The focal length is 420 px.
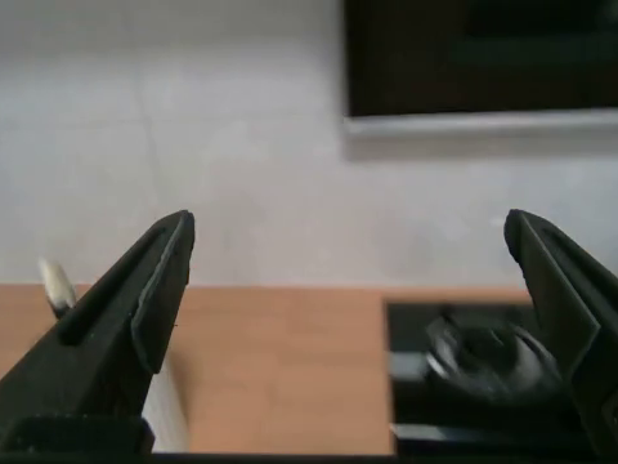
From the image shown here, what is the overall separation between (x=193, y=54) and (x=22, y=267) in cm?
73.0

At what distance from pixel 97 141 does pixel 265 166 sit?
37.8cm

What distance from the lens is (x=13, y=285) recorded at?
3.536 ft

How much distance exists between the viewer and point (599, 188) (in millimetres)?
848

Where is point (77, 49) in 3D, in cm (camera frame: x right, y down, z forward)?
(-46.8, -37.0, 86.6)

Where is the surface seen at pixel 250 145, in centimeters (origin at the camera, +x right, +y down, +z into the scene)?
(-12.3, -18.3, 89.8)

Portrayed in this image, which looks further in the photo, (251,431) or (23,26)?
(23,26)

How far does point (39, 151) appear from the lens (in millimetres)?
967

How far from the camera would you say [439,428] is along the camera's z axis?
0.595m

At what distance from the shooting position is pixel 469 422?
601mm

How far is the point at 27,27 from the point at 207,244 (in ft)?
1.863

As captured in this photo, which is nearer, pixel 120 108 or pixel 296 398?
pixel 296 398

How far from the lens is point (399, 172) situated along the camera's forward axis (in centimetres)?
88.1

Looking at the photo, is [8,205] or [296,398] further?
[8,205]

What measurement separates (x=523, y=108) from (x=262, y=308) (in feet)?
2.086

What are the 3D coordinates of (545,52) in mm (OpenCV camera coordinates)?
(381, -290, 667)

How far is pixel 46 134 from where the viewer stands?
94.8cm

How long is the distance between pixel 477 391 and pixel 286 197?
0.531 m

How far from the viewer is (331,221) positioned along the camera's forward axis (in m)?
0.944

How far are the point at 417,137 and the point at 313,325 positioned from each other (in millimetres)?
433

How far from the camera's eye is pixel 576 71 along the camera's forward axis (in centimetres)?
67.9
